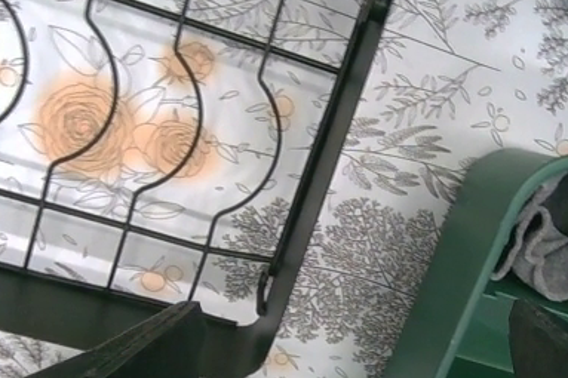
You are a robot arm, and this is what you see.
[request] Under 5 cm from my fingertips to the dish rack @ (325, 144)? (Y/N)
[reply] N
